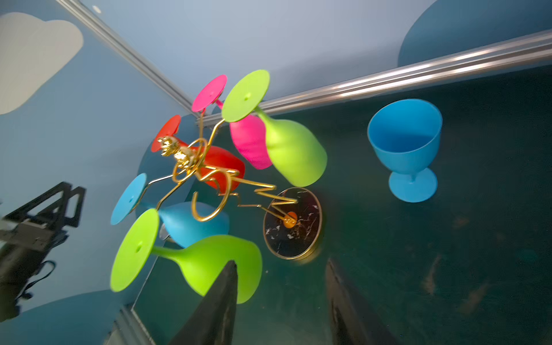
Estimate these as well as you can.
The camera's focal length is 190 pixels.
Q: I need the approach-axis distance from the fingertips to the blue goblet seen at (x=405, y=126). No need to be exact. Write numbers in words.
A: two hundred twenty-six millimetres
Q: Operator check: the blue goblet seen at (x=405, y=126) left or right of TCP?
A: right
